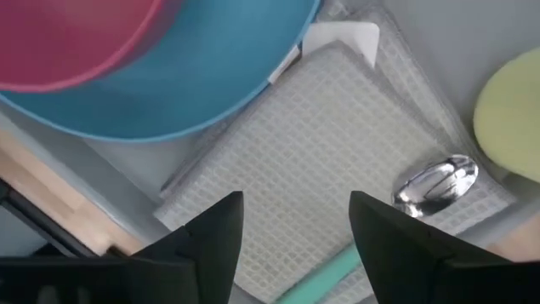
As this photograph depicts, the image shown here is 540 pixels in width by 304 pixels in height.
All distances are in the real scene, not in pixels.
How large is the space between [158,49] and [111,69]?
0.07 meters

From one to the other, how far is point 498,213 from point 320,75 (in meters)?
0.17

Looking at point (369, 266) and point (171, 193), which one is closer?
point (369, 266)

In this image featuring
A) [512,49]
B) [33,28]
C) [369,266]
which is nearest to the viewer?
[369,266]

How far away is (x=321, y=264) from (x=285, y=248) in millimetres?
32

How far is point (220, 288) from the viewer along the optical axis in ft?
0.25

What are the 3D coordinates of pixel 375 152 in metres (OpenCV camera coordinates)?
(0.073, 0.000, 0.191)

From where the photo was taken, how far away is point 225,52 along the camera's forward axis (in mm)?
181

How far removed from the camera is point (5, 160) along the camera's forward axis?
221mm

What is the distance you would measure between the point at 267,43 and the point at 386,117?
0.302ft

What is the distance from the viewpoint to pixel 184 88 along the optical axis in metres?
0.19

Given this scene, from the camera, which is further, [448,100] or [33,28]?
[448,100]

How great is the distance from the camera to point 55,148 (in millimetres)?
196

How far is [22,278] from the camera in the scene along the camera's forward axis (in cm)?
3.5

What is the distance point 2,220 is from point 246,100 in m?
0.24

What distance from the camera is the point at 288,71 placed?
179mm

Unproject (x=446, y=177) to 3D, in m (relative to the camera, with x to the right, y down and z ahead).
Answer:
(0.124, 0.018, 0.192)

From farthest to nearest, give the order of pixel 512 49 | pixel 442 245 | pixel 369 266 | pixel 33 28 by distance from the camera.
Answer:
pixel 512 49 → pixel 33 28 → pixel 369 266 → pixel 442 245

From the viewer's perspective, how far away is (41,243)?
23.9 cm

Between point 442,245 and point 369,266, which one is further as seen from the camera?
point 369,266

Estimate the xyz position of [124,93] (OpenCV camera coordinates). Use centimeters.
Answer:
(-10.1, -4.1, 19.1)

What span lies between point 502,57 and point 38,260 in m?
0.25

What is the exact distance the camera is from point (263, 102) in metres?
0.18
